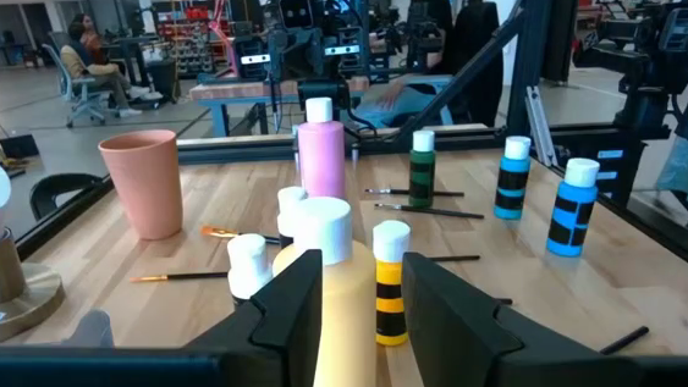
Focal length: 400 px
| camera-to-point at <81, 125> distance | 4745 millimeters |
| d_depth(the point at <193, 200>, the point at <417, 305>) | 506 millimeters |
| camera-nearest of the point at <534, 10> and the point at <94, 233> | the point at <94, 233> |
| the point at <175, 324> camera distance | 345 millimeters |
| camera-to-point at <351, 286> distance | 169 millimeters |
| the point at <351, 286>–the point at <94, 233> distance | 479 millimeters |
